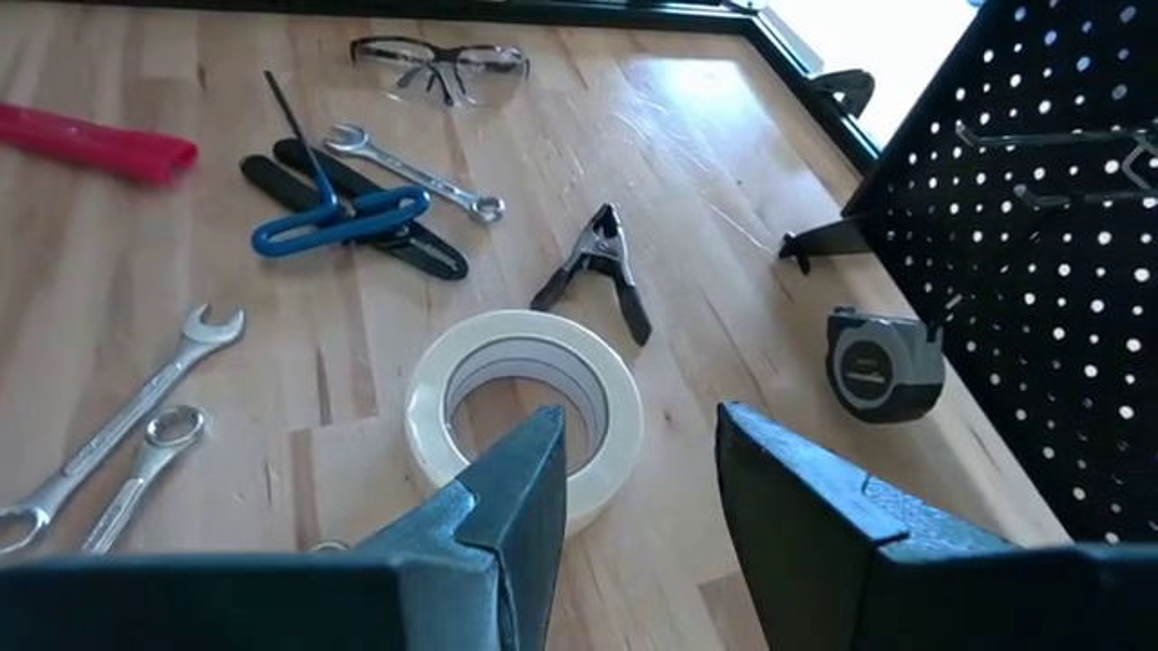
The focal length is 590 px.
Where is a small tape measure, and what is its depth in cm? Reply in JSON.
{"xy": [885, 364], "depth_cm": 31.0}
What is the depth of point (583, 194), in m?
0.439
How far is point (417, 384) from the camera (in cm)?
27.6
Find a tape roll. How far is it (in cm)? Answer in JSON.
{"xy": [522, 384], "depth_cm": 33.0}
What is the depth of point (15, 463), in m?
0.251
